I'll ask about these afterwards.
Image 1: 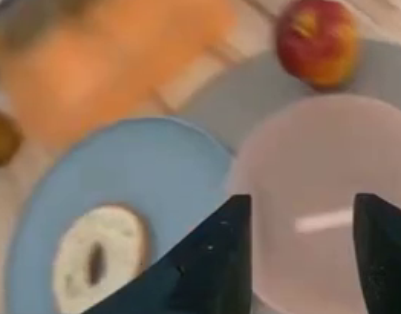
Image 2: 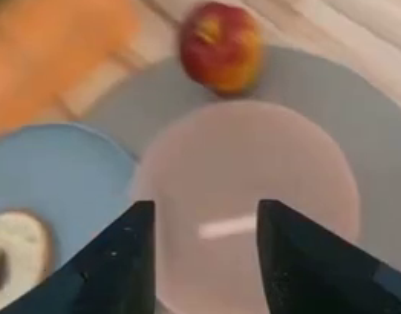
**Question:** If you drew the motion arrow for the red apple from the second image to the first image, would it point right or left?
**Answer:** right

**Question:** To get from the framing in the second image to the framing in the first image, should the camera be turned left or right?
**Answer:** left

